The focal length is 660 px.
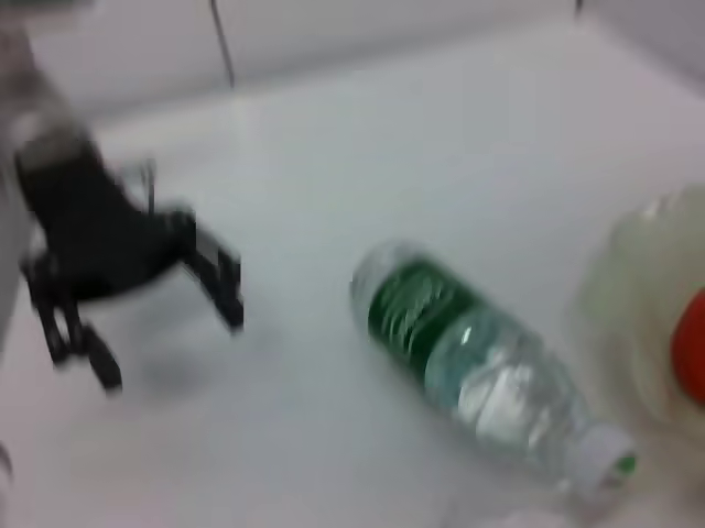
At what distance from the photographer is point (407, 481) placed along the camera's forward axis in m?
0.342

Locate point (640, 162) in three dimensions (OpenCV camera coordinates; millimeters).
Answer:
(223, -82, 535)

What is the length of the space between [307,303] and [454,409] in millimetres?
156

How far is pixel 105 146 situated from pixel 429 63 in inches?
13.91

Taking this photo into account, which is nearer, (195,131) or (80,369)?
(80,369)

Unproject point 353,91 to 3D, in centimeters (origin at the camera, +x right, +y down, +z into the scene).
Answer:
(-0.7, -18.4, 70.4)

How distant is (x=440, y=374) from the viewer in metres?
0.338

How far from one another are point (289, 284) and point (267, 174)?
0.159m

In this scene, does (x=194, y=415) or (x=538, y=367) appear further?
(x=194, y=415)

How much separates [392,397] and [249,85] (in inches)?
19.60

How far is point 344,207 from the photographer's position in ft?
1.786

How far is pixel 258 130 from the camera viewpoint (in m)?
0.667

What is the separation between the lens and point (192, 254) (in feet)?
1.180

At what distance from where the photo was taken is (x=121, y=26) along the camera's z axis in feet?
2.340

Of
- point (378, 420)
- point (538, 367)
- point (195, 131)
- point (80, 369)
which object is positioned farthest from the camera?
point (195, 131)

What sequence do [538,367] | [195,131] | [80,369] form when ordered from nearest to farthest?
[538,367], [80,369], [195,131]

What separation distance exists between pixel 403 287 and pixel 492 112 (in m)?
0.324

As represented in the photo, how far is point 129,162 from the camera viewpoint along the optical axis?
65.2cm

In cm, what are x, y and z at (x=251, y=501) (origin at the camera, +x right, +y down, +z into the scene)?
(-5.6, 12.1, 34.6)

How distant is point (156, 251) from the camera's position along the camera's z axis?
0.350 m

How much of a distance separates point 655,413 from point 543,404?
7.9 centimetres

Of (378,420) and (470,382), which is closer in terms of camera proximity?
(470,382)

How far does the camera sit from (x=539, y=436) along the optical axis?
31.1 cm
